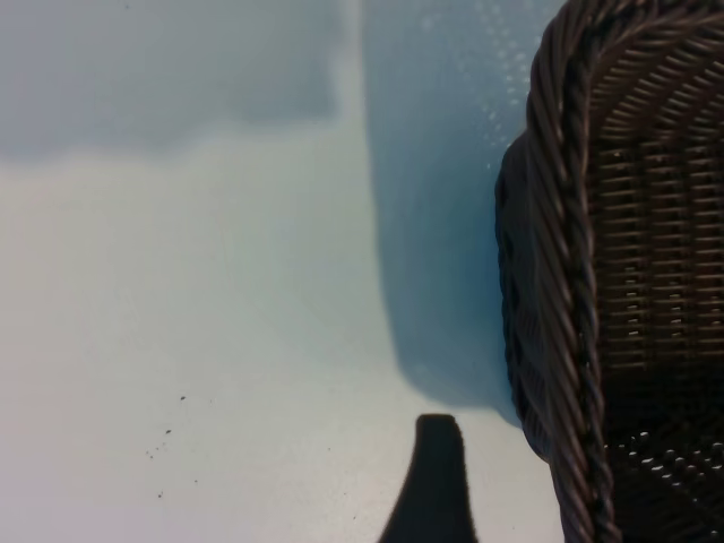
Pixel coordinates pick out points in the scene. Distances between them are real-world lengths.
### How far is the spot at (376, 100) from the spot at (431, 322)? Reply in plain English.
0.127 meters

### Camera distance of the spot at (385, 277)? Reply in plain English.
0.324 meters.

### Tell me the distance between the camera and the spot at (42, 514). Reply in plain English.
Roughly 0.297 meters.

### How far does the spot at (688, 217) lie from the point of view of this shot? Reply in plain English.
About 0.322 meters from the camera.

### Tell me the distance between the camera and the spot at (376, 100). Reply in plain English.
0.317 meters or so.

### I need to know: is the spot at (627, 121) over 0.7 meters from the camera?
No.

### Can you tell how far the spot at (104, 239) is from the camera? Reply in plain English.
About 0.298 meters.

